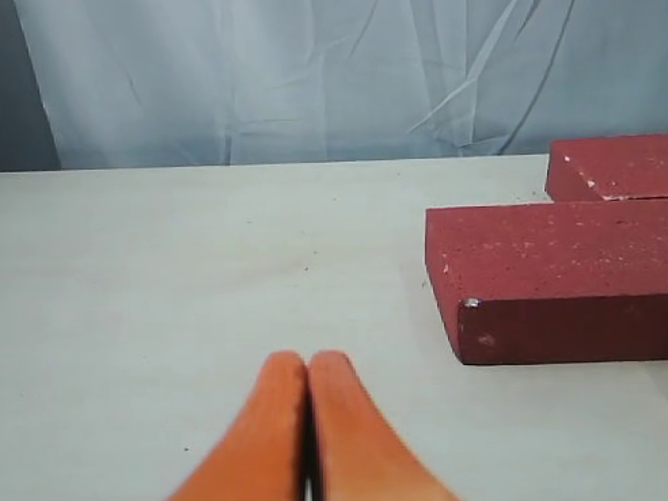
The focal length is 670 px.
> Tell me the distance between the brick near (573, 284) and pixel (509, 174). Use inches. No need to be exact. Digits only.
11
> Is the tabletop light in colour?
Yes, it is pale.
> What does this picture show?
Orange gripper fingers point toward a pale tabletop with dark red rectangular blocks on the right and a light grey-blue sheet hanging behind it.
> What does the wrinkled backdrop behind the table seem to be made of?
Fabric or thin plastic sheeting
